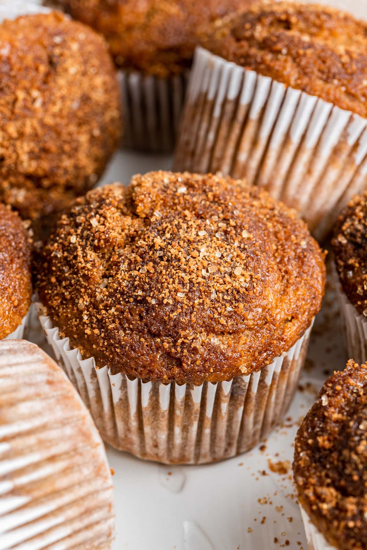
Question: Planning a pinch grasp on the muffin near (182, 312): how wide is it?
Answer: roughly 2.9 inches

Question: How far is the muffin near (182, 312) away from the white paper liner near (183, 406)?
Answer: roughly 1.1 inches

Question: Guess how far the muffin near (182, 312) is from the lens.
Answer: roughly 8.1 inches

